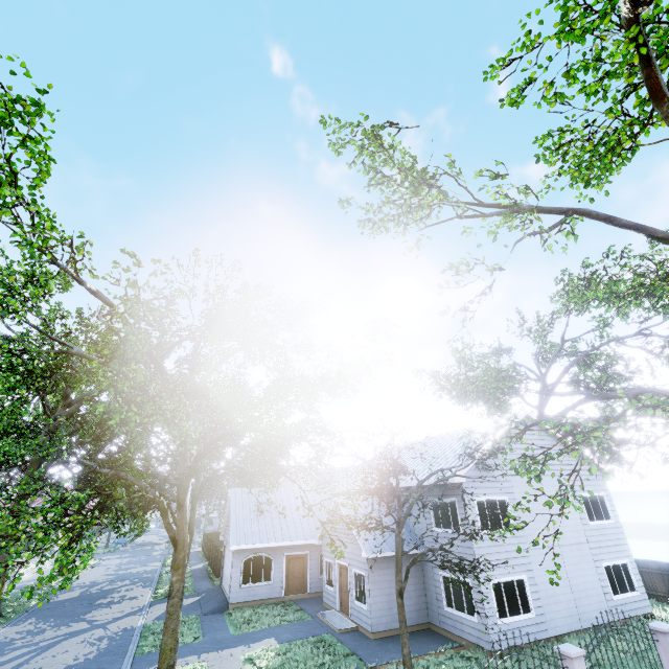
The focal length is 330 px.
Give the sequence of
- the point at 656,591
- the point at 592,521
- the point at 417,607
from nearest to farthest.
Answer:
1. the point at 417,607
2. the point at 592,521
3. the point at 656,591

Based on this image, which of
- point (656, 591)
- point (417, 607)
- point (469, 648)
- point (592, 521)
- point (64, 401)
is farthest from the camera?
point (64, 401)

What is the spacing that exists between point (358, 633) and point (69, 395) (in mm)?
25544

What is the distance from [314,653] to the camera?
43.0ft

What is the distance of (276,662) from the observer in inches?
503

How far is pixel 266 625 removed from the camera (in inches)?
646

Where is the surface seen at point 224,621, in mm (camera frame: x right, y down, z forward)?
(-5847, 15213, 17734)

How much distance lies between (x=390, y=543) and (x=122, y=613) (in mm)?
17315

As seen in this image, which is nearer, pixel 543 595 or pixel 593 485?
pixel 543 595

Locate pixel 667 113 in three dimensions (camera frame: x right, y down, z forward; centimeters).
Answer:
(640, -425, 643)

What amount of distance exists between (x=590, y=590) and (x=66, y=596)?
33.5 metres

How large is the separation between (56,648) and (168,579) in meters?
14.7

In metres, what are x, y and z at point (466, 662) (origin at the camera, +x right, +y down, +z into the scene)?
(4.76, 11.79, 12.04)

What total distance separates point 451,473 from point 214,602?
55.0ft

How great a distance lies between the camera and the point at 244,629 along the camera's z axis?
1600cm

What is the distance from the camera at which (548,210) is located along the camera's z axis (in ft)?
27.4

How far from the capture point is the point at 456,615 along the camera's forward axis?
1413 centimetres

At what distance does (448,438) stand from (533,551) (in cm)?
720

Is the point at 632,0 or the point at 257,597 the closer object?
the point at 632,0

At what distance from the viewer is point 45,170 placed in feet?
20.5

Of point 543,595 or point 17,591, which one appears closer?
point 543,595

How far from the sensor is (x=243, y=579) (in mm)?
20203

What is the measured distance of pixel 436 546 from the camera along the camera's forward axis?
15773 mm
